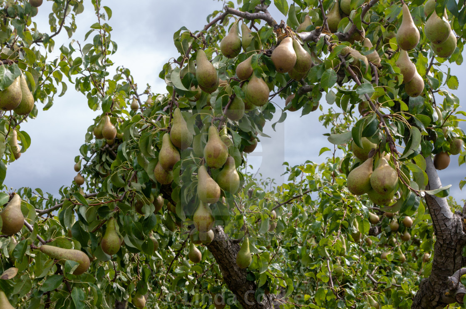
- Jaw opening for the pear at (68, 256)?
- roughly 0.057 meters
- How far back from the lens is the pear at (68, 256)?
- Around 1.135 meters.
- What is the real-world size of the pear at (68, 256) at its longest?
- 0.120 meters or so.
